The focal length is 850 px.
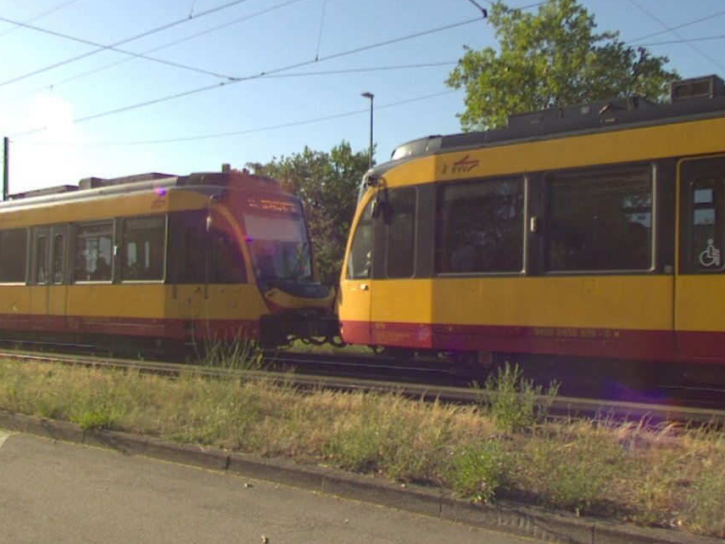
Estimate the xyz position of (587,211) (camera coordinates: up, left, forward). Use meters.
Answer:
(0.93, -3.55, 13.56)

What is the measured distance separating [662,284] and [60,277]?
45.2 ft

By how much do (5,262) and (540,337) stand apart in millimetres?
14208

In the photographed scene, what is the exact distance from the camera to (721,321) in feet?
32.5

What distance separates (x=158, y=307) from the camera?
651 inches

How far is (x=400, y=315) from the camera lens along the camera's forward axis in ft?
42.8

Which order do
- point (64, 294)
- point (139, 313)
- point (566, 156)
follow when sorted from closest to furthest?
point (566, 156) < point (139, 313) < point (64, 294)

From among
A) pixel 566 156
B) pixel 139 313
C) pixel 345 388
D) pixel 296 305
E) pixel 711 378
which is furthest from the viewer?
pixel 139 313

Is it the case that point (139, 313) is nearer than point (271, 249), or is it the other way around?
point (271, 249)

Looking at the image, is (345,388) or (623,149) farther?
(345,388)

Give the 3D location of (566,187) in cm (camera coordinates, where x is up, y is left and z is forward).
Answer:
(107, -267, 1122)

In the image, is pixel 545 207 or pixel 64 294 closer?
pixel 545 207

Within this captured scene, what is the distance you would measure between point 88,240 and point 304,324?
616 cm

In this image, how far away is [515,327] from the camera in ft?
37.9

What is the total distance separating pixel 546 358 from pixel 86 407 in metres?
5.86

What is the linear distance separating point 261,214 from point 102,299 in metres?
4.77

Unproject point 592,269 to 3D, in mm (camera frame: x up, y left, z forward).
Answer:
(32, -2942, 10967)

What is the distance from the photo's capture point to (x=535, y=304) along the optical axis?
1139 cm

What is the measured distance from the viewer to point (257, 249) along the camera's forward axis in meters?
16.9

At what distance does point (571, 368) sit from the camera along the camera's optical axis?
11521 millimetres

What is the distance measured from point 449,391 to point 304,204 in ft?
15.9

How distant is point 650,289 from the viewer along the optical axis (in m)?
10.4

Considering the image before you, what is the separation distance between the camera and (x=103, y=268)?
58.7 ft
